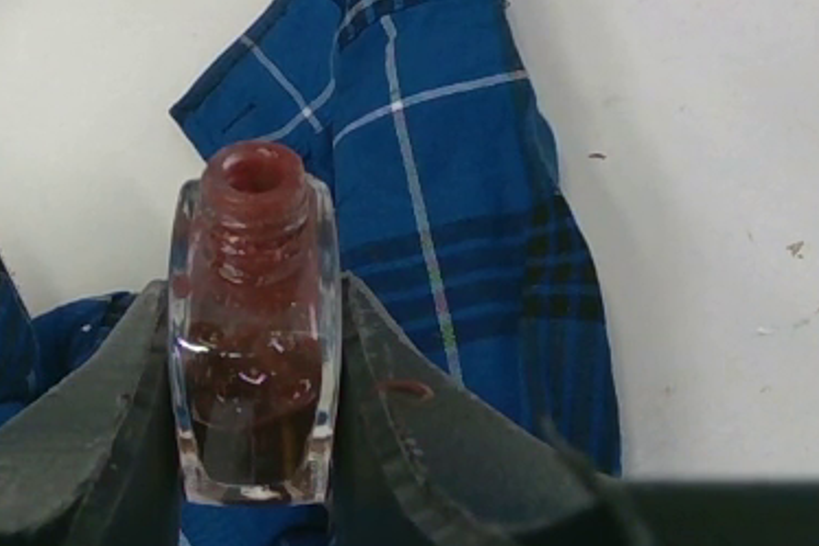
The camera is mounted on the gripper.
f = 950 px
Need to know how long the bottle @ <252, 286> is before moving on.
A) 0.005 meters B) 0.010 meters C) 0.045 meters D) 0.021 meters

C) 0.045 meters

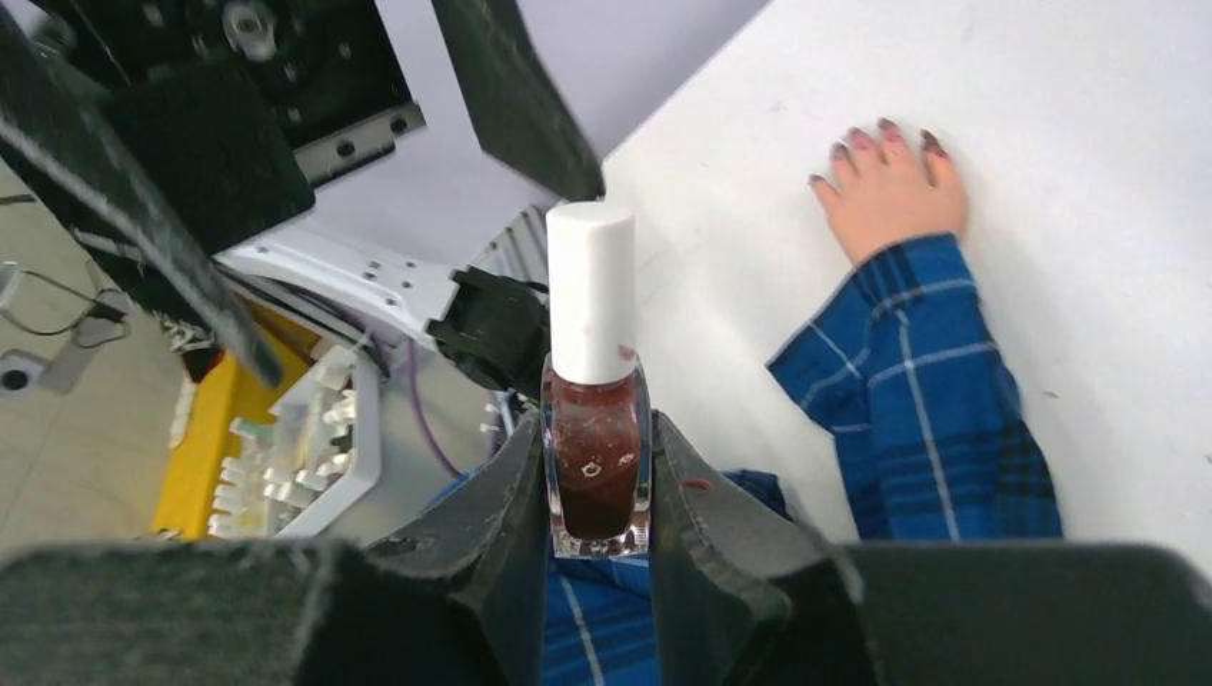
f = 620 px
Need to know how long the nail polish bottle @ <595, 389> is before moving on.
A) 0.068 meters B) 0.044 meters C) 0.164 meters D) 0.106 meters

A) 0.068 meters

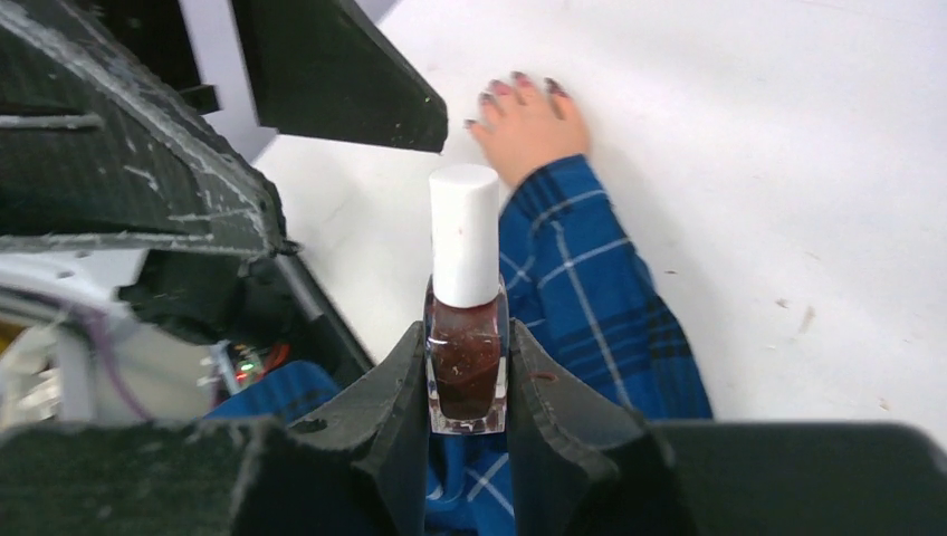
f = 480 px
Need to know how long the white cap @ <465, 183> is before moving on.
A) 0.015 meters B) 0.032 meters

B) 0.032 meters

